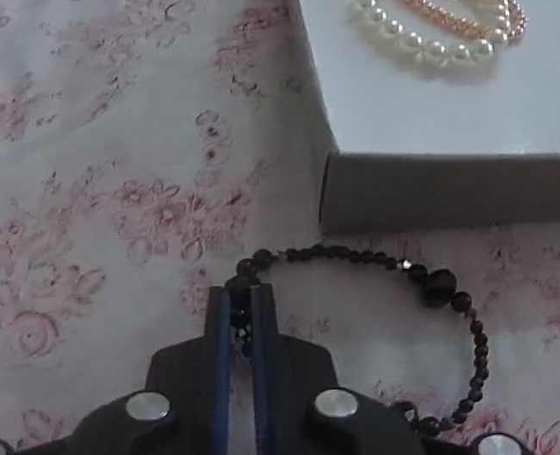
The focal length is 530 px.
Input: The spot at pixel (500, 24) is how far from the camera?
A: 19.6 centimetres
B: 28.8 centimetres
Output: A: 19.6 centimetres
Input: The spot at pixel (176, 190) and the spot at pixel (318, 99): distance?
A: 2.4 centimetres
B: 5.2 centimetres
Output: B: 5.2 centimetres
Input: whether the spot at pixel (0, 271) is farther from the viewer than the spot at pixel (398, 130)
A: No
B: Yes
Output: A: No
